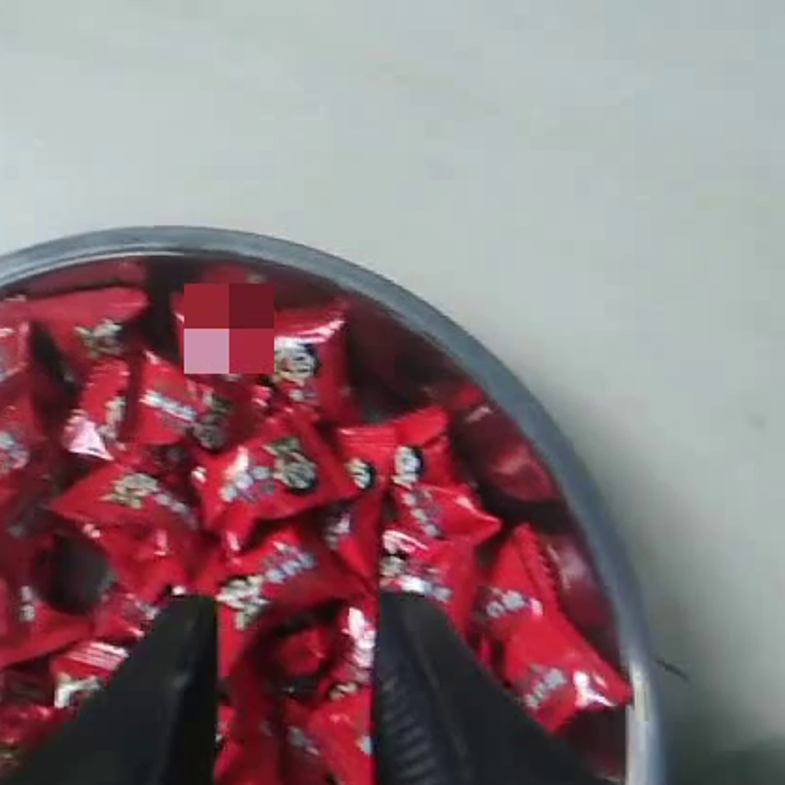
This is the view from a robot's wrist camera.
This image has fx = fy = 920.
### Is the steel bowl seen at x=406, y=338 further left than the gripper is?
No.

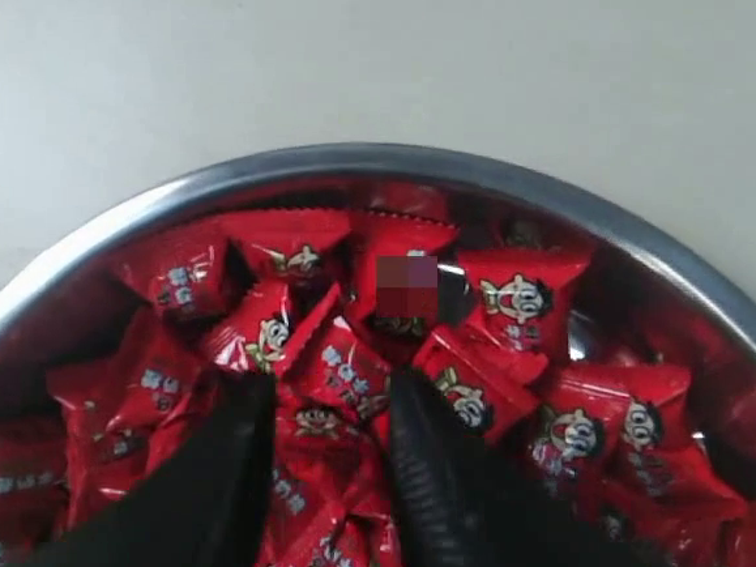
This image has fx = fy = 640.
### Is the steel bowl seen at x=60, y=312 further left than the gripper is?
Yes.

